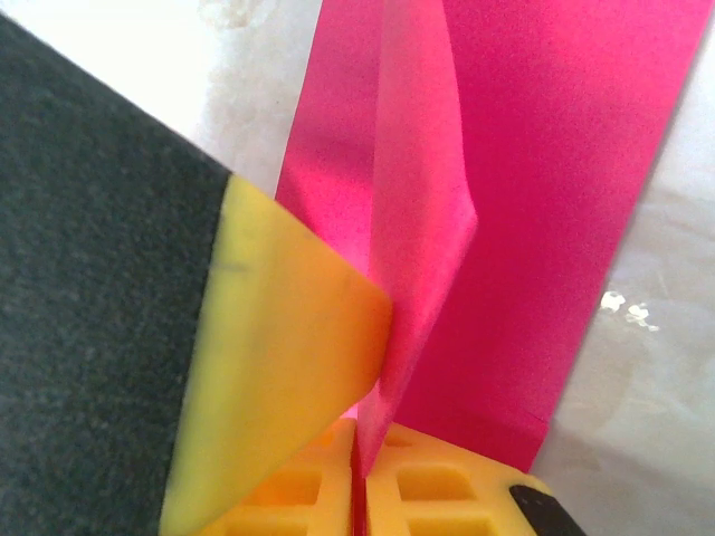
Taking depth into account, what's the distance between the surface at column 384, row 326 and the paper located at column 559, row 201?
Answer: Approx. 4.2 cm
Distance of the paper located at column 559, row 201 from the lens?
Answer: Approx. 8.5 cm
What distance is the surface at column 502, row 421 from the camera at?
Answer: Approx. 9.0 cm
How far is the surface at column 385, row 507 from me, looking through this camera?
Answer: Approx. 5.8 cm
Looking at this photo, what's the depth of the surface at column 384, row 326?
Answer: Approx. 7.7 cm
